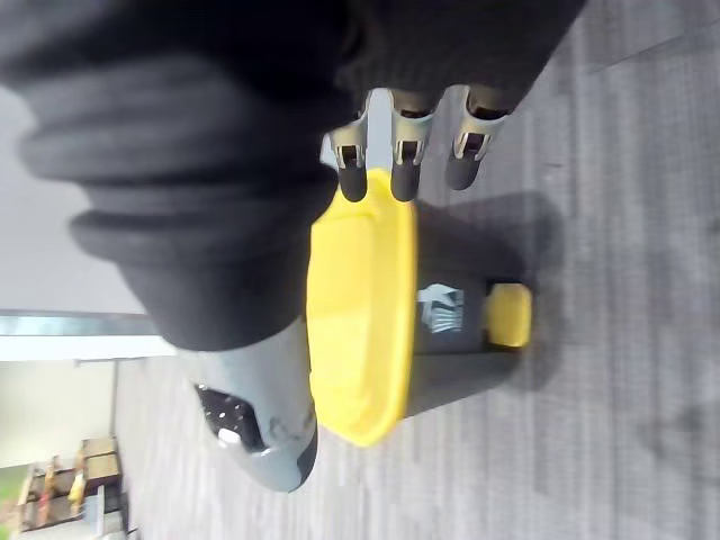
the spot at (344, 502) depth estimate: 980mm.
deeper of the spot at (480, 55) and the spot at (550, 521): The spot at (550, 521).
camera depth of the spot at (555, 498): 575mm.
camera depth of the spot at (680, 101): 499mm.
